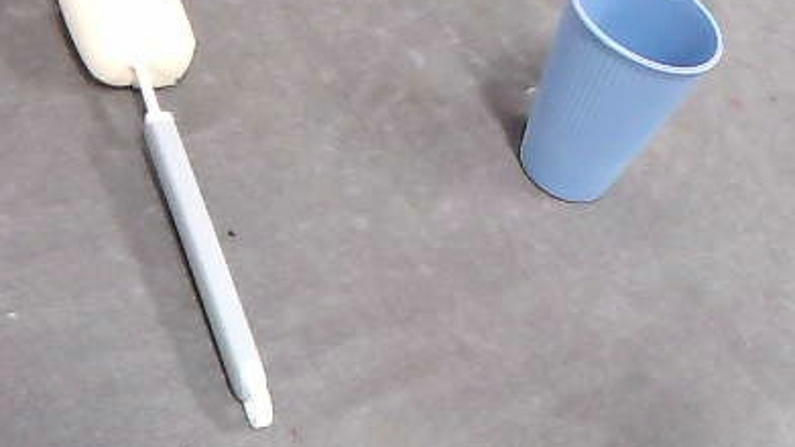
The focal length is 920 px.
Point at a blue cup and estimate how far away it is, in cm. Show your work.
Pixel: (617, 61)
Edge pixels: (546, 65), (678, 105)
Size in pixels = sqrt((678 - 546)^2 + (105 - 65)^2) = 138 px
Physical size ≈ 7.0 cm
Depth = focal length * physical size / size in pixels = 920 * 7.0 / 138 = 46.7 cm
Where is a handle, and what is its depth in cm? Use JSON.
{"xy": [214, 281], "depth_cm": 39.5}
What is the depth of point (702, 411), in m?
0.471
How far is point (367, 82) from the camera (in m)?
0.532
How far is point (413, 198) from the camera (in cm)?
49.0
